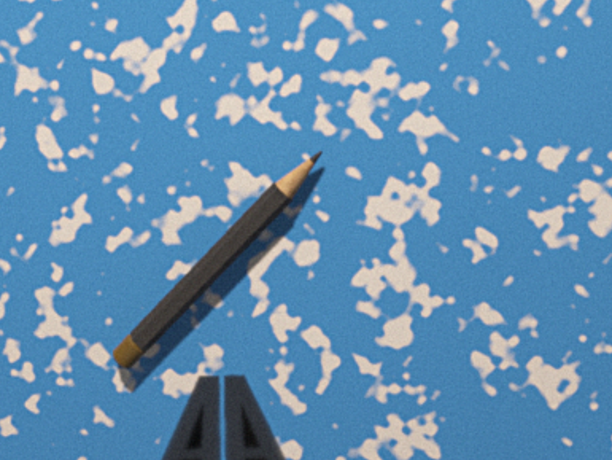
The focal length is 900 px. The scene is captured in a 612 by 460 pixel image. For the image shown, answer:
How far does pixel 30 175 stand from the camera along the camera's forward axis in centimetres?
26.4

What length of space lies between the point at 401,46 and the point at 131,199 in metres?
0.090

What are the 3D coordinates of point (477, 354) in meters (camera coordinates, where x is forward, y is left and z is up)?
(0.267, -0.050, -0.036)

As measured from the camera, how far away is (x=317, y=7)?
0.251m

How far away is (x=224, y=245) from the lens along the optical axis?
25.8cm

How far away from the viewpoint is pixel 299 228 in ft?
0.863

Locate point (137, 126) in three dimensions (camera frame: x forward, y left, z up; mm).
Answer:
(260, 49, 30)

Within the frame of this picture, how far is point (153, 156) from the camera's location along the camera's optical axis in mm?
261

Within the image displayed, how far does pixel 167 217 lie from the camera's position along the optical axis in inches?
10.41

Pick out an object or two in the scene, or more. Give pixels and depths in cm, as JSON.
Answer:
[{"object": "pencil", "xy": [212, 265], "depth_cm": 25.9}]

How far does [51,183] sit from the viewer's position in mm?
264

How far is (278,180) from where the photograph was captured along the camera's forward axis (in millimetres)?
256
